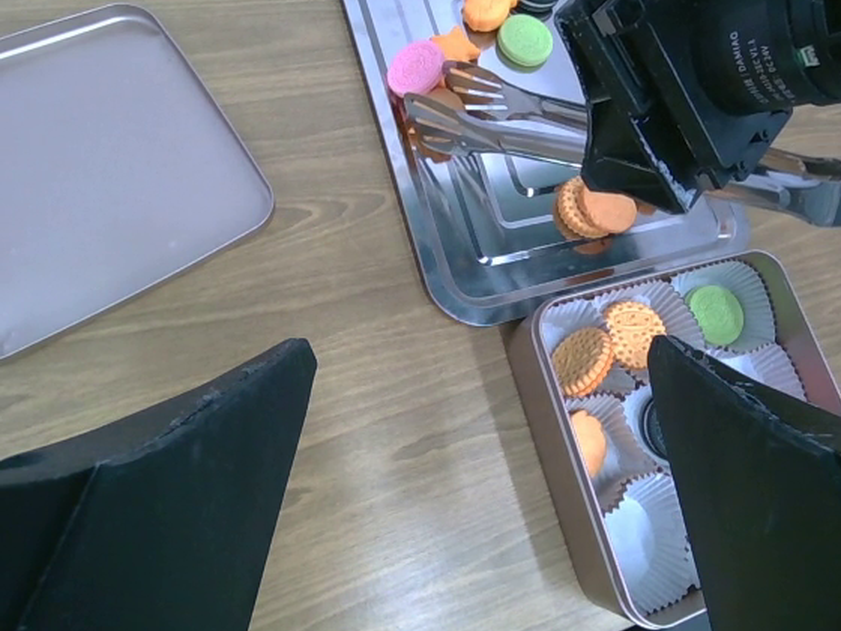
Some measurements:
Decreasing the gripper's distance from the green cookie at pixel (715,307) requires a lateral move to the right.
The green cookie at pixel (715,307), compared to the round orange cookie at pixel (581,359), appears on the right side in the image.
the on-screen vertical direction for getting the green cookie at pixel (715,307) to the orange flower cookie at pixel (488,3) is up
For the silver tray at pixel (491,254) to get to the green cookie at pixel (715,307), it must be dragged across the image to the right.
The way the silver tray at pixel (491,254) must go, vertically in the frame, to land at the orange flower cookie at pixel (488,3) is up.
